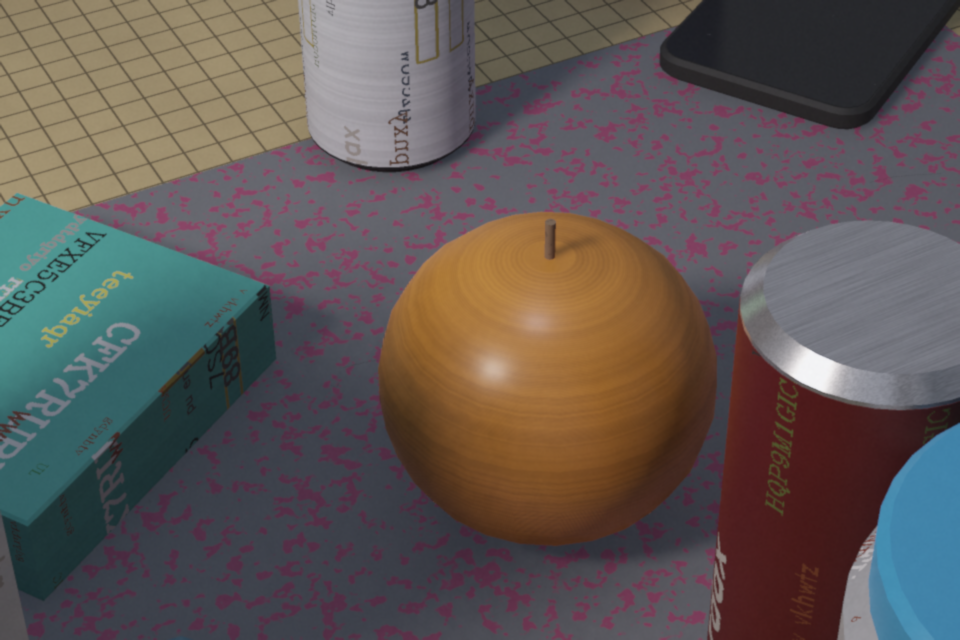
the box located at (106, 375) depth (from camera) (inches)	20.9
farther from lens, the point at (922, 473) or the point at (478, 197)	point at (478, 197)
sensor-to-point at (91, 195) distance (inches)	25.1
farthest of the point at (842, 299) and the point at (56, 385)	point at (56, 385)
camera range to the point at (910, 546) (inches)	13.4
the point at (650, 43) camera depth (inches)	27.5
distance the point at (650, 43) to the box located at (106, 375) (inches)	9.8
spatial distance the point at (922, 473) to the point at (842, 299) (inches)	1.9
